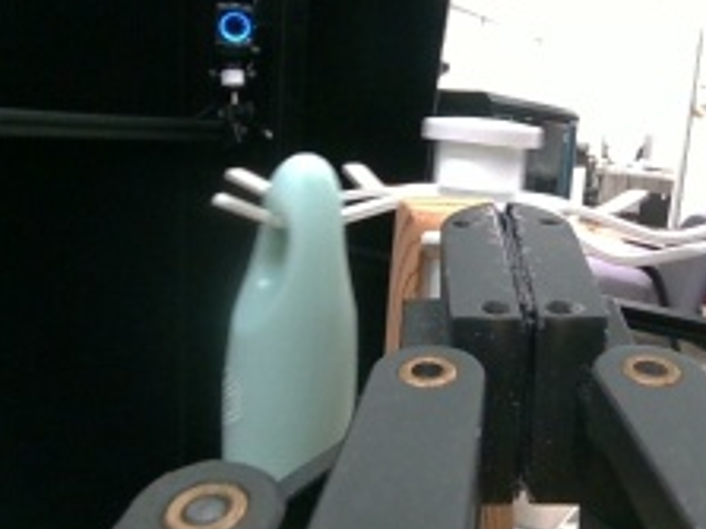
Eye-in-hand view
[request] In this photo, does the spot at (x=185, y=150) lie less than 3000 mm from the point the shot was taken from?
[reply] yes
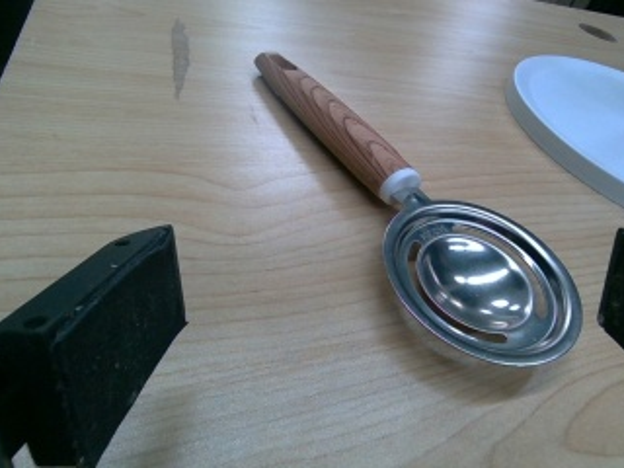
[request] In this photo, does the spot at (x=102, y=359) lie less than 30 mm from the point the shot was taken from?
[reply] no
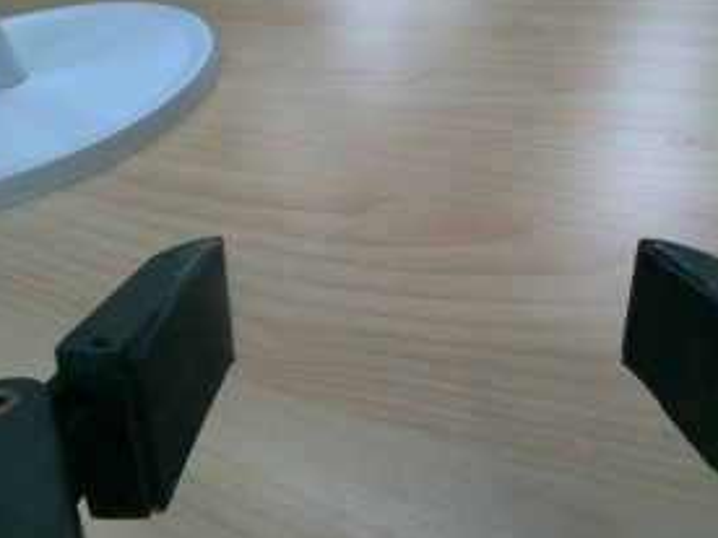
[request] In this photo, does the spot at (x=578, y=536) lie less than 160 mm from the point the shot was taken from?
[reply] yes
